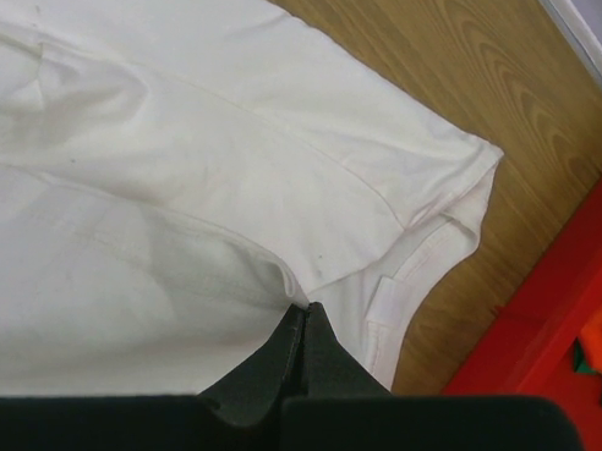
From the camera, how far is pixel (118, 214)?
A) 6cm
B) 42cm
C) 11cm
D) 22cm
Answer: D
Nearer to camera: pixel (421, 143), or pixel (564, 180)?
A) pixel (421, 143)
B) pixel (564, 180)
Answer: A
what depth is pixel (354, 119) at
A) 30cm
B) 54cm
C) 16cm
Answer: A
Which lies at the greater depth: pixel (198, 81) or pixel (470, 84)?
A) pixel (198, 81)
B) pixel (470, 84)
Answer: B
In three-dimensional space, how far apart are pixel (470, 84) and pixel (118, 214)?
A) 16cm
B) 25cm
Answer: B
